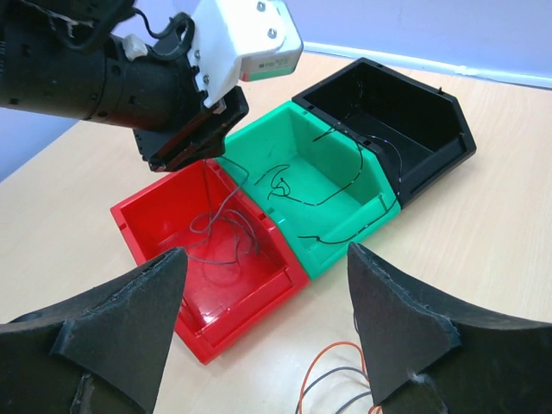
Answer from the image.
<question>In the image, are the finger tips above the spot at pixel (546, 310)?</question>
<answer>Yes.</answer>
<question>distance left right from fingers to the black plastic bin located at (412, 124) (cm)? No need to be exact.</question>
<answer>17 cm right.</answer>
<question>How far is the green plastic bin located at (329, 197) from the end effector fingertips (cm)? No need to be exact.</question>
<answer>26 cm.</answer>
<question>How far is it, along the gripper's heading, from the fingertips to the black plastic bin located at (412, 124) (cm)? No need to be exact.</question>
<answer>27 cm.</answer>
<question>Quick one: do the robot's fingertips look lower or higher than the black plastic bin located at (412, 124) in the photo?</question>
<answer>Lower.</answer>
